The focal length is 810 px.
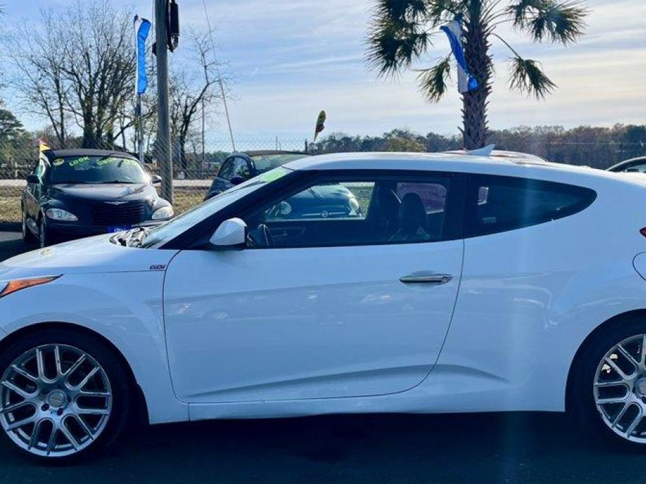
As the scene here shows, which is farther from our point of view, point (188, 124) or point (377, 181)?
point (188, 124)

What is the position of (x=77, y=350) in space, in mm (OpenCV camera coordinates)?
(-1242, 544, 4186)

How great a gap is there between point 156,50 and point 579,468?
12.6 meters

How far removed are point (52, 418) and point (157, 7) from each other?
38.6 feet

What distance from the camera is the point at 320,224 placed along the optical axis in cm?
443

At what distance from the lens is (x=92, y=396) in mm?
4237

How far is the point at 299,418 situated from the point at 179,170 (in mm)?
19811

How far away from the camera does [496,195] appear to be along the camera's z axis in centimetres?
437

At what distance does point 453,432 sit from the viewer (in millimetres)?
4781

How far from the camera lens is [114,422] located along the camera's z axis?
13.9 feet

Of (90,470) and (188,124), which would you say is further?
(188,124)

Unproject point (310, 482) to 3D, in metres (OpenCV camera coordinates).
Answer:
(-0.06, 1.18, 4.09)

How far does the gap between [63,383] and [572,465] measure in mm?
2659

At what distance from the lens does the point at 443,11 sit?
16.7 meters

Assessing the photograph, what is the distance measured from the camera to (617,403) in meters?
4.33

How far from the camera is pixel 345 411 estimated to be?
13.9 feet

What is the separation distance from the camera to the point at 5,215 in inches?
629

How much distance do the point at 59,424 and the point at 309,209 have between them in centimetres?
175

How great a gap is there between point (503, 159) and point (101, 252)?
2322mm

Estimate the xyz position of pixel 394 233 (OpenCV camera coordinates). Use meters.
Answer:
(0.38, -0.05, 4.31)
